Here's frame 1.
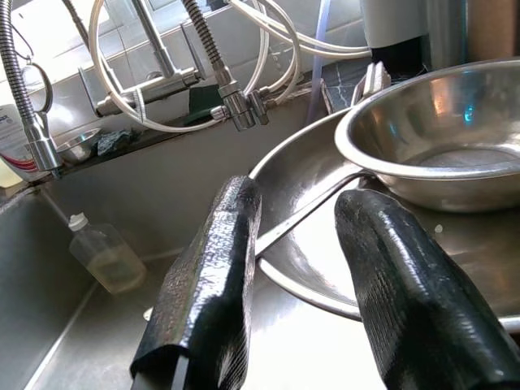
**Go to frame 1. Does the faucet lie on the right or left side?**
left

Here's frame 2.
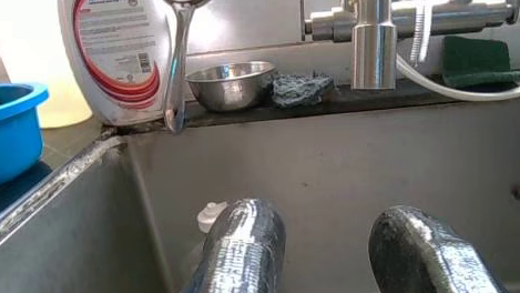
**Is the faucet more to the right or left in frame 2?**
right

